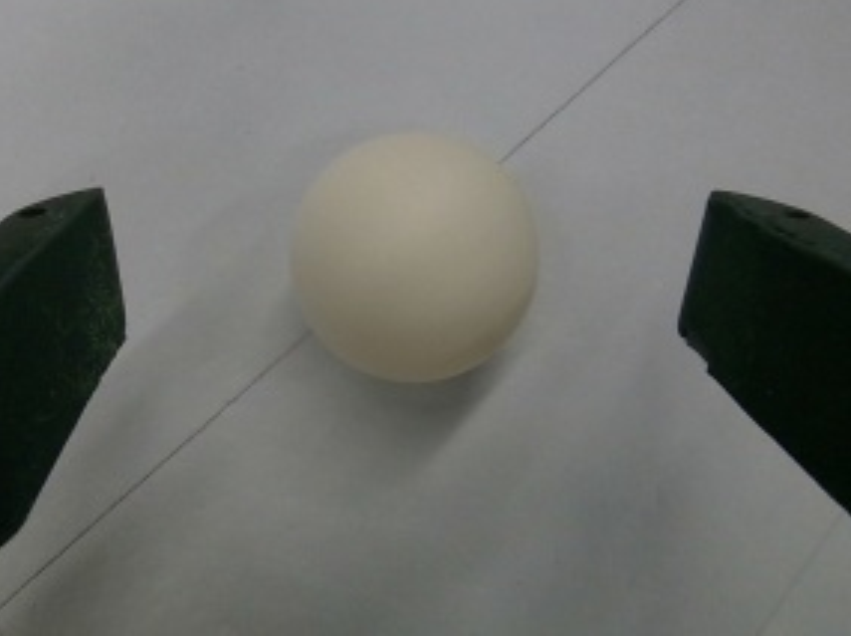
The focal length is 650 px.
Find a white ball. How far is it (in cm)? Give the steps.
Pixel: (416, 234)
Edge pixels: (415, 135), (415, 380)
Size in pixels = 380 - 135 = 245 px
Real size ≈ 3.6 cm
Depth = focal length × real size / size in pixels = 650 × 3.6 / 245 = 9.6 cm
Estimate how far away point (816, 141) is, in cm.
14.5
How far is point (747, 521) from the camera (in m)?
0.12
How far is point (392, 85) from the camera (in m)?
0.14
